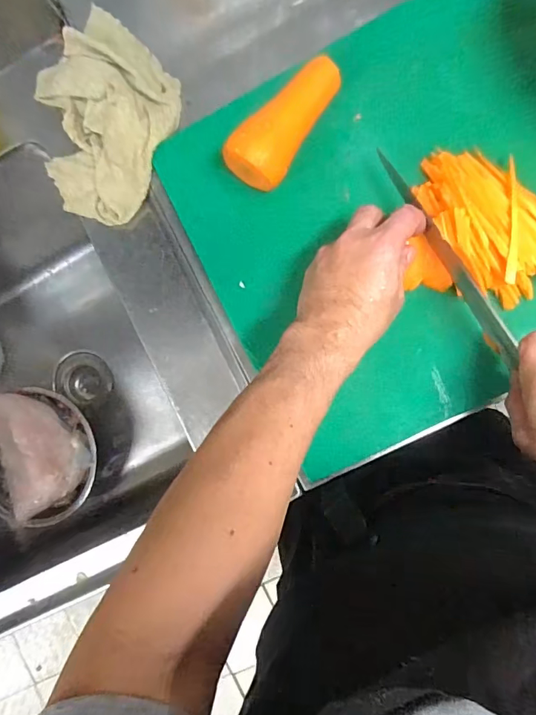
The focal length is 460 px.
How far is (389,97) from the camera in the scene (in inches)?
17.16

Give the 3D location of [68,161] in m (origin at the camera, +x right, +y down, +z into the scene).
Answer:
(-0.223, -0.219, 0.513)

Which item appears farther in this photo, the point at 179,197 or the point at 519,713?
the point at 179,197

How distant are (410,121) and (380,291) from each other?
0.681 ft

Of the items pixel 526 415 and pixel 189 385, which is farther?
pixel 189 385

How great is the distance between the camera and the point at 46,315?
0.874 m

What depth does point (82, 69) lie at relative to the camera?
485mm

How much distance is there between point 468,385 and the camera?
1.398ft

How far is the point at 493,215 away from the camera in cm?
39.9

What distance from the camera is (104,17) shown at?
0.486 meters

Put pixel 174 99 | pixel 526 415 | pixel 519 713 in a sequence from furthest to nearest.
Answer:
pixel 174 99 > pixel 526 415 > pixel 519 713

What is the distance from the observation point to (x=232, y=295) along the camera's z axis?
46.0 centimetres

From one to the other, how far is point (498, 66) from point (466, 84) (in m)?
0.032

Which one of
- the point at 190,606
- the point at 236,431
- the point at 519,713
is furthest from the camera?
the point at 236,431

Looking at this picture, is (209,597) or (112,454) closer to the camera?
(209,597)

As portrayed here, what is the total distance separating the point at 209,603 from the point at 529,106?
1.621 feet

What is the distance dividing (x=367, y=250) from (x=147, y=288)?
0.268 m

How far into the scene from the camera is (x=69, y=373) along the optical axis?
86.6 cm

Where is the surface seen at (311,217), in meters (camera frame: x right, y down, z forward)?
(0.043, -0.138, 0.449)

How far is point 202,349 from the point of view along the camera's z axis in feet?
1.662

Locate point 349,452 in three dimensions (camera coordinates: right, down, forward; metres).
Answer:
(0.082, 0.095, 0.458)

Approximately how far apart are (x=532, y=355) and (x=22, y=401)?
753mm

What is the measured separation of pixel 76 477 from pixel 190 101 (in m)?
0.604
